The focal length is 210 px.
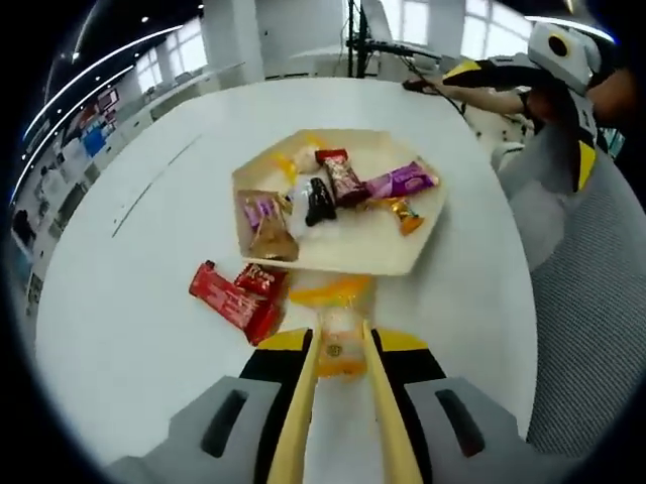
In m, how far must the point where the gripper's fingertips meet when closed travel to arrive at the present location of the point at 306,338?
0.033

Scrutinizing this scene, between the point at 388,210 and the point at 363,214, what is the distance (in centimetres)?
2.4

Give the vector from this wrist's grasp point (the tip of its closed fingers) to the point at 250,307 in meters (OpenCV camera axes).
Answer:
(-0.061, -0.002, 0.015)

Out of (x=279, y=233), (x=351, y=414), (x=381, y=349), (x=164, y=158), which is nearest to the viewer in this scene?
(x=381, y=349)

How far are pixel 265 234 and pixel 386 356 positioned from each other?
0.126 metres

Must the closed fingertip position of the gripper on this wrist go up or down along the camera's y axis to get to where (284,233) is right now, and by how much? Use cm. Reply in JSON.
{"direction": "up", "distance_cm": 5.5}

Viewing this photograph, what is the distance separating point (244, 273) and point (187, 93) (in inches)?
123.12

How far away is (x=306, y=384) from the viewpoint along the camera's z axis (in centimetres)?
6.1

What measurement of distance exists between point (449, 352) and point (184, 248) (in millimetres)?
266

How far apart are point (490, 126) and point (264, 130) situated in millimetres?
3249

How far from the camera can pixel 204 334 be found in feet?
0.448

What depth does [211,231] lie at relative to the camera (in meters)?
0.198

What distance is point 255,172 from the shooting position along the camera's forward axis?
21.8cm

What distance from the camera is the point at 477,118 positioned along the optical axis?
7.399ft

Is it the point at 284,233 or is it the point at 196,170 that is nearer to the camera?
the point at 284,233

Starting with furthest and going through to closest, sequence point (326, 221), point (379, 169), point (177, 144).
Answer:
point (177, 144) → point (379, 169) → point (326, 221)

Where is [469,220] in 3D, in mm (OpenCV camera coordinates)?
(142, -21, 199)

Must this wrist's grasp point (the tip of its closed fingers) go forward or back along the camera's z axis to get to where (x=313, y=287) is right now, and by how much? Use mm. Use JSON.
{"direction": "forward", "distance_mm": 37}

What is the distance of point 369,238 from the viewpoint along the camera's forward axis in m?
0.182

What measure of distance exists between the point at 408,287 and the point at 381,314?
0.102 feet

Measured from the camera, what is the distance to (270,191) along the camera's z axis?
217 mm

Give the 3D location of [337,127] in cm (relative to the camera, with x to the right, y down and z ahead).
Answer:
(-0.2, -18.5, 31.9)

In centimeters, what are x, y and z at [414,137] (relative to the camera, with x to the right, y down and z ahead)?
(12.2, -16.4, 30.2)

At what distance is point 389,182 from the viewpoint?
19.5 centimetres

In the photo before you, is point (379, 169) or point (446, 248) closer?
point (446, 248)

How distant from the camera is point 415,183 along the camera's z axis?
0.193m

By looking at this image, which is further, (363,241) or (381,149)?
(381,149)
